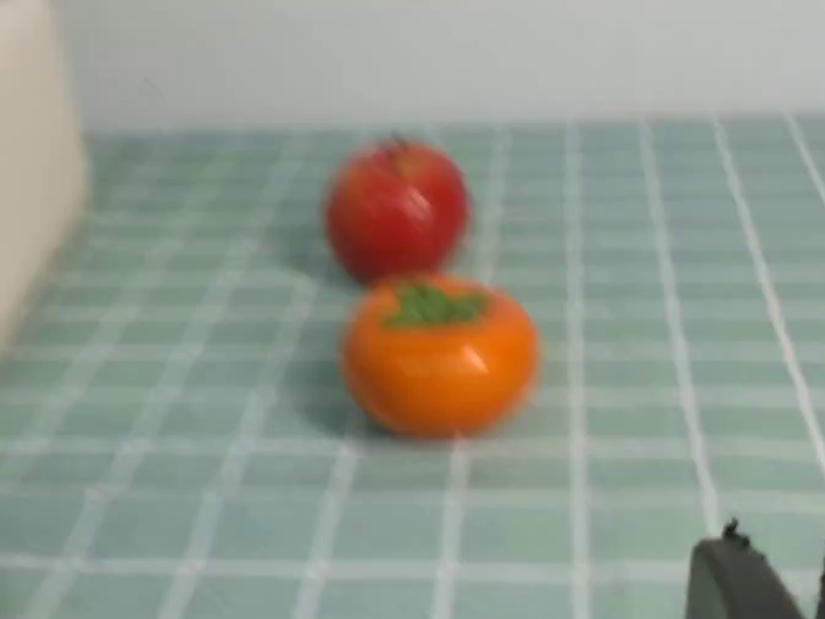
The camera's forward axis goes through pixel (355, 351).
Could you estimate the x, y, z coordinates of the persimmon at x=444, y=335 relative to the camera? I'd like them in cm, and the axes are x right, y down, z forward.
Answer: (3.6, -0.6, 44.8)
